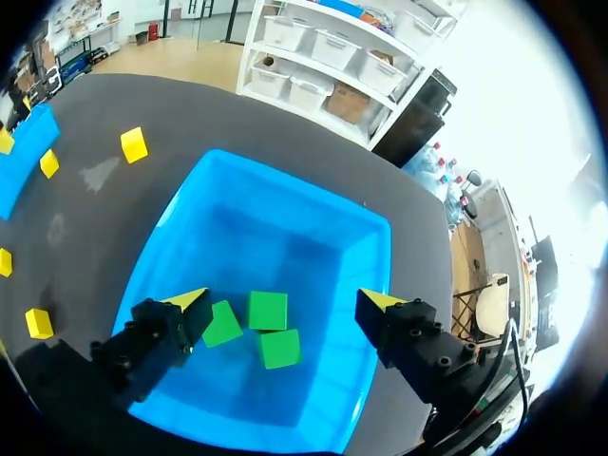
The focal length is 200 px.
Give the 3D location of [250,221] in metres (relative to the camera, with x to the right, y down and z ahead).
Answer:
(-0.043, -0.001, 0.202)

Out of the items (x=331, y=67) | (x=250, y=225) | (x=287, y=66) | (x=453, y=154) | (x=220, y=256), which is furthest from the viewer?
(x=453, y=154)

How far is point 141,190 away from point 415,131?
156.0 centimetres

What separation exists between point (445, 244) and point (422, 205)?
91mm

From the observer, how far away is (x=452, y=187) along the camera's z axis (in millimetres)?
1064

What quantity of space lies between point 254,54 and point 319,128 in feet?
4.298

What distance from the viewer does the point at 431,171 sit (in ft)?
3.598

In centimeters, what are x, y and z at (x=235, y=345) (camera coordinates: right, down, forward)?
(-5.1, 10.9, 14.9)

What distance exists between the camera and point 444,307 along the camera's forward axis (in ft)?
0.794

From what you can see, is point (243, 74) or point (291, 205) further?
point (243, 74)

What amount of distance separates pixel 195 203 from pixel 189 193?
24mm

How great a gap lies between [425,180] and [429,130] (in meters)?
0.382

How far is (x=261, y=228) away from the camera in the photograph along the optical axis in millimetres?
203

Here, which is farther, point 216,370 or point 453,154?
point 453,154

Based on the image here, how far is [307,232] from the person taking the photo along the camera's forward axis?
202mm

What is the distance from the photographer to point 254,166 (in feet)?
0.502

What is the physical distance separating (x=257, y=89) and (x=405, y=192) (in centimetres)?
137.7

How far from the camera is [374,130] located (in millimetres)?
1357

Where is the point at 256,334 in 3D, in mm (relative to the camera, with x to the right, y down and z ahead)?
(-33, 101, 159)

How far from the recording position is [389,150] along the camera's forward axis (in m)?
1.367

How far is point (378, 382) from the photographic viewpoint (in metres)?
0.166

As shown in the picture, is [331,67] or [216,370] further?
[331,67]

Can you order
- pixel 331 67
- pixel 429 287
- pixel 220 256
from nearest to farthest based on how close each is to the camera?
pixel 220 256
pixel 429 287
pixel 331 67
